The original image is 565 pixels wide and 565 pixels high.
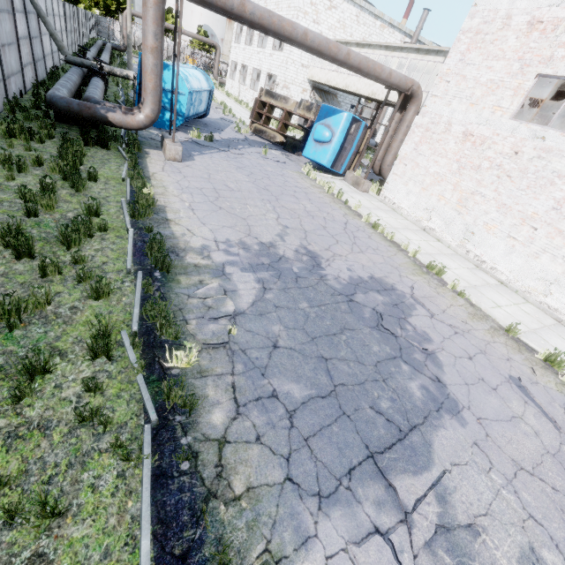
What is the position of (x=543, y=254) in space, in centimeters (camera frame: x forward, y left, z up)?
(953, -880, 94)

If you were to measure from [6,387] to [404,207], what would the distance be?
15.2 meters

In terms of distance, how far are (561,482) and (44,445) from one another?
698 cm

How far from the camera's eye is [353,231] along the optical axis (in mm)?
10398

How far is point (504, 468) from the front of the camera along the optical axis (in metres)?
4.23

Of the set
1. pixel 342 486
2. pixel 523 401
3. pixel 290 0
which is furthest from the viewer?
pixel 290 0

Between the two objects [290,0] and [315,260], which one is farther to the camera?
[290,0]

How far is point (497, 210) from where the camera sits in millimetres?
10656

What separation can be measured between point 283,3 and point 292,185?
25459mm

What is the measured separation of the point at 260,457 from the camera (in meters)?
3.40

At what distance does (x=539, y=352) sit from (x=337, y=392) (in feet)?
19.7

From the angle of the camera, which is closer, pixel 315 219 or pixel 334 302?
pixel 334 302

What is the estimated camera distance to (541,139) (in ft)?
31.1

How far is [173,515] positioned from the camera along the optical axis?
276 cm

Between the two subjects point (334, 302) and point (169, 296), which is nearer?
point (169, 296)

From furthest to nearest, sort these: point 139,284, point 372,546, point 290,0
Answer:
point 290,0, point 139,284, point 372,546

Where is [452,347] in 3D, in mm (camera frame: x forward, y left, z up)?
(6336, -3811, -1455)

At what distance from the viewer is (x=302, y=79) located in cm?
2798

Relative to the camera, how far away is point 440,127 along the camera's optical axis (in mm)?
12461

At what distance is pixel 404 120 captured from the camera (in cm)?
1435

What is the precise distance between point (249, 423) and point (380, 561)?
194 centimetres

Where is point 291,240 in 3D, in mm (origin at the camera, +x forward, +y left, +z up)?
(8352, -274, 1240)

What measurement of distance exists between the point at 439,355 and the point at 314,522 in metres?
4.30
